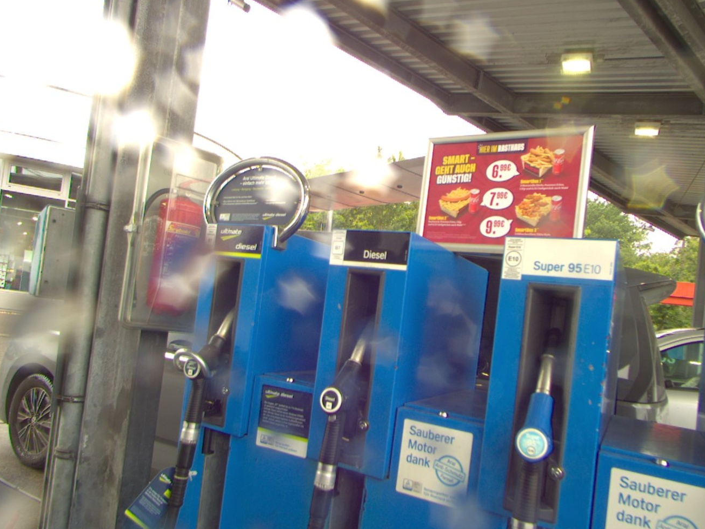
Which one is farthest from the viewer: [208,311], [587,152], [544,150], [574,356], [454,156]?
[574,356]

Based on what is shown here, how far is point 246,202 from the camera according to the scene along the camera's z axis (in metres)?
1.35

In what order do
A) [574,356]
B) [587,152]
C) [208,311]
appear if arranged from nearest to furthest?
[587,152]
[208,311]
[574,356]

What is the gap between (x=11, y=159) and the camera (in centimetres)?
1302

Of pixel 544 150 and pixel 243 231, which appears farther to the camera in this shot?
pixel 243 231

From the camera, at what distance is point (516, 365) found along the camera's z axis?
231 centimetres

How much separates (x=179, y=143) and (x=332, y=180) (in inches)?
478

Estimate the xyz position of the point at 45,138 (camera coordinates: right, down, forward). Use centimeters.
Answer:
(-747, -293, 1290)

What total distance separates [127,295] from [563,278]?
1.56 meters

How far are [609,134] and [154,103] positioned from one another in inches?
62.0

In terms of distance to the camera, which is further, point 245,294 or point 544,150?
point 245,294

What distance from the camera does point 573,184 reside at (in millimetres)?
1267

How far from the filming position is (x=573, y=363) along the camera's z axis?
2214mm

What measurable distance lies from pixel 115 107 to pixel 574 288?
1.75 metres

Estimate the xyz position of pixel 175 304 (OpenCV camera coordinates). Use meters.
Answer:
(-0.60, 0.13, 1.77)

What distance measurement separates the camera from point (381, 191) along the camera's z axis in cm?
1460

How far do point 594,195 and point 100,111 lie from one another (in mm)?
1797

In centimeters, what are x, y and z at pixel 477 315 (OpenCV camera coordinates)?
(36, 14, 156)

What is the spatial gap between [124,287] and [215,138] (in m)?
0.64

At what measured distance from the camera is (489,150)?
4.34ft

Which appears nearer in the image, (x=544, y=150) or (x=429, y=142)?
(x=544, y=150)

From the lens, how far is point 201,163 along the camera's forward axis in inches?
78.1

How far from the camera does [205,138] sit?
6.34 feet
